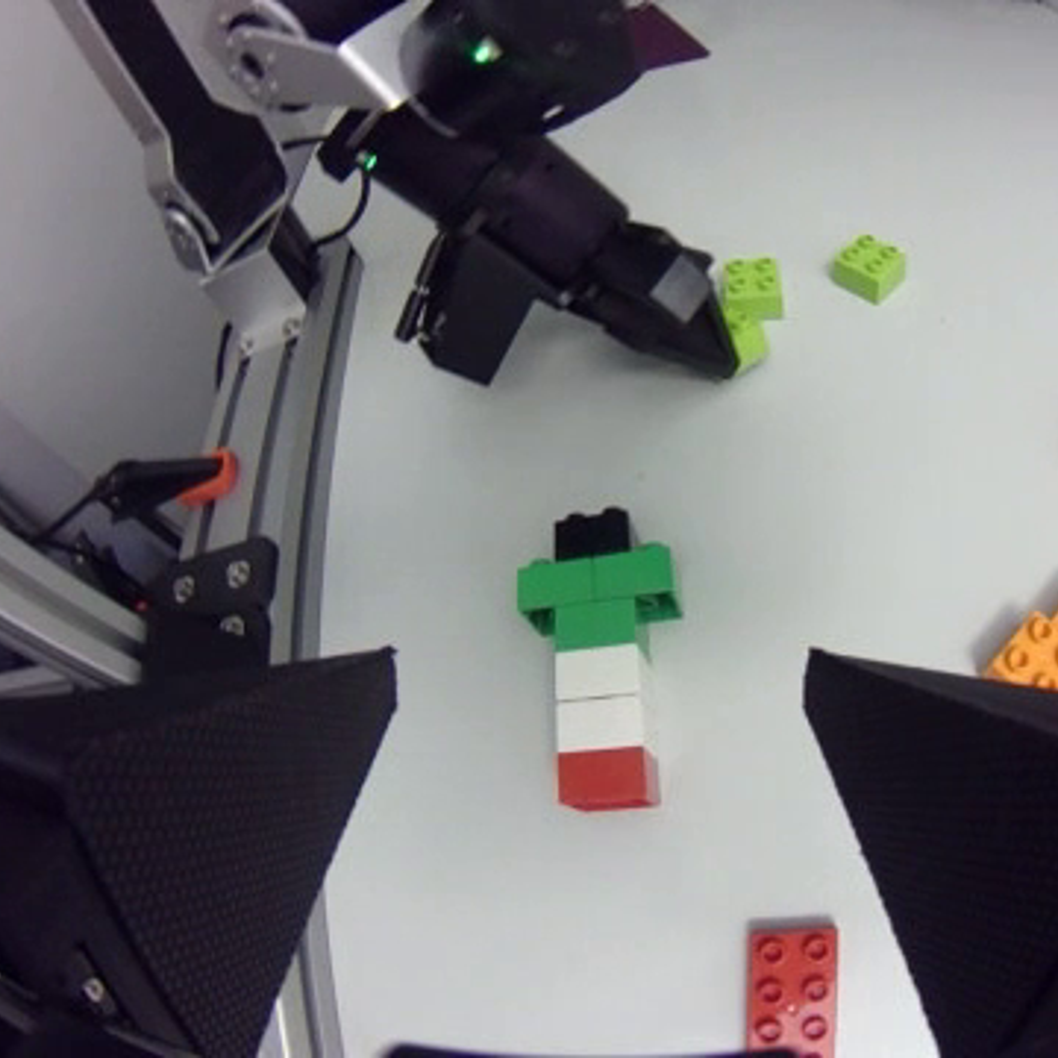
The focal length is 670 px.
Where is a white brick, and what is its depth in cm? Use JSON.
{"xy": [606, 671], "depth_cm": 24.0}
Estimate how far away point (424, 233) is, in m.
0.48
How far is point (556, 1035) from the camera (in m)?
0.19
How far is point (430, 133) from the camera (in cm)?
21.0
